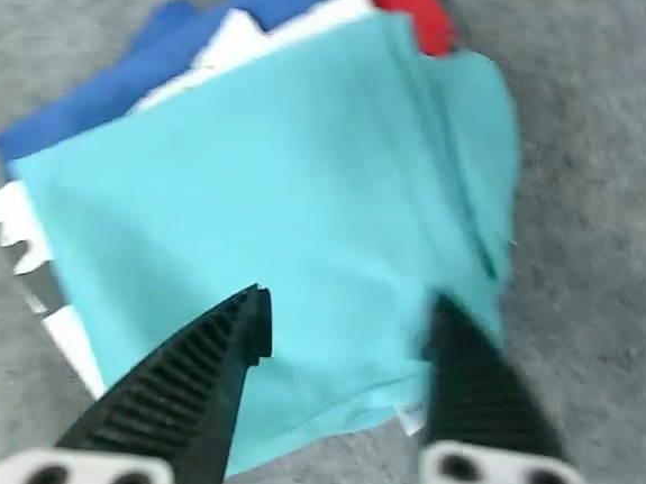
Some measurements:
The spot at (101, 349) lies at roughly 8.3 inches from the camera.
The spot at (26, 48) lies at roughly 10.0 inches from the camera.
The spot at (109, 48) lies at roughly 9.8 inches from the camera.
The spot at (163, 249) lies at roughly 8.3 inches from the camera.
